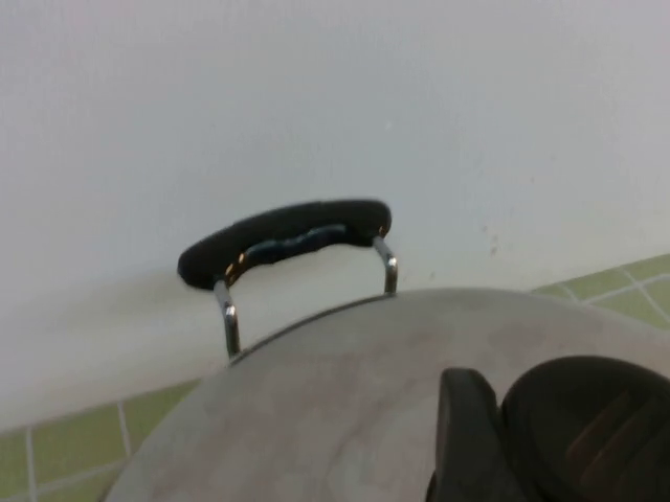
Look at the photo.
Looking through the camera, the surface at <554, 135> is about 0.393 m away.
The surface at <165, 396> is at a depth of 0.428 m.
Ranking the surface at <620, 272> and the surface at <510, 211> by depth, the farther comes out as the surface at <620, 272>.
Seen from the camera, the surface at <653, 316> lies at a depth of 0.479 m.
